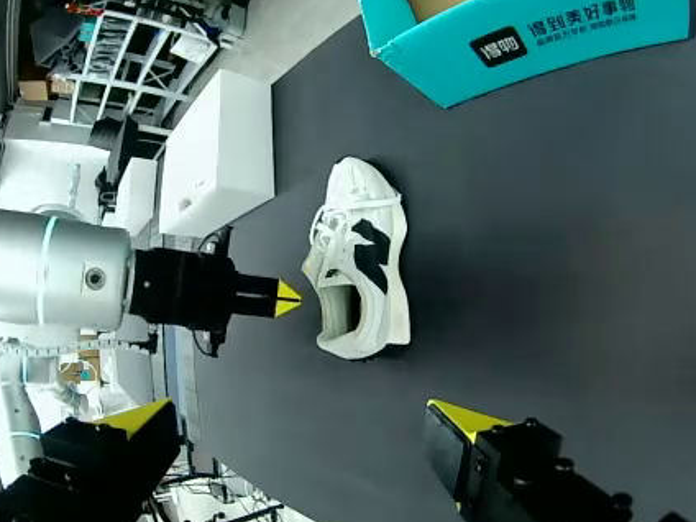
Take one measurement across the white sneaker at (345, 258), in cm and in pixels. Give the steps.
Real span ~ 12.9 cm
Endpoints: (304, 260), (399, 256)
Apparent span = sqrt((399 - 304)**2 + (260 - 256)**2) = 95 px
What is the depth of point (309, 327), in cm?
61.4
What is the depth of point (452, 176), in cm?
40.3
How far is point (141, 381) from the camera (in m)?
1.665
